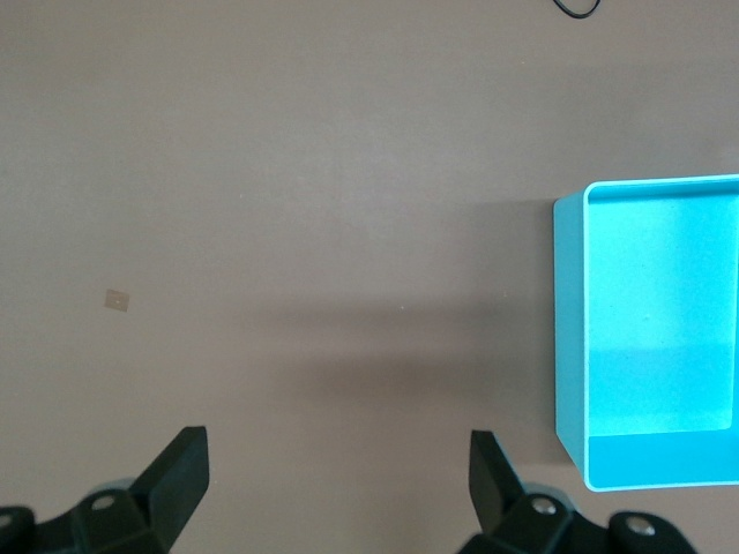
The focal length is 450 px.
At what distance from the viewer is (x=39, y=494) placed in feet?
1.900

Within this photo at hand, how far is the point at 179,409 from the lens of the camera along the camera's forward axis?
564 mm

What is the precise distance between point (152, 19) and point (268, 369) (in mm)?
436

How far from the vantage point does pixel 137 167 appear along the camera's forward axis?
53.2 centimetres

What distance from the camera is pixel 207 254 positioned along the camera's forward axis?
1.779ft

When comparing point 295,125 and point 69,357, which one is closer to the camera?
point 295,125

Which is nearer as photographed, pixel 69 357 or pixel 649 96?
pixel 649 96

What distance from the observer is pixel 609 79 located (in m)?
0.515

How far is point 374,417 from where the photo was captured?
1.844ft

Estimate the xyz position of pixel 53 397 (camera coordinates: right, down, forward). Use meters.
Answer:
(-0.407, 0.152, 0.564)

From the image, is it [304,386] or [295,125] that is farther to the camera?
[304,386]

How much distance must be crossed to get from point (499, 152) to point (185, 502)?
0.493 meters

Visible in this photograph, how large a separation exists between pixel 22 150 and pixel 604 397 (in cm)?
77.3

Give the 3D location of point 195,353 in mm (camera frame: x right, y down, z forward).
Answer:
(-221, 94, 556)

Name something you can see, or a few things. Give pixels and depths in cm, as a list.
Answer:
- blue bin [568, 335]: 50.1 cm

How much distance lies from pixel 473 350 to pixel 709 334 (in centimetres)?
29.0

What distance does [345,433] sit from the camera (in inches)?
22.23

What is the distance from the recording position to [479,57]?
514 millimetres
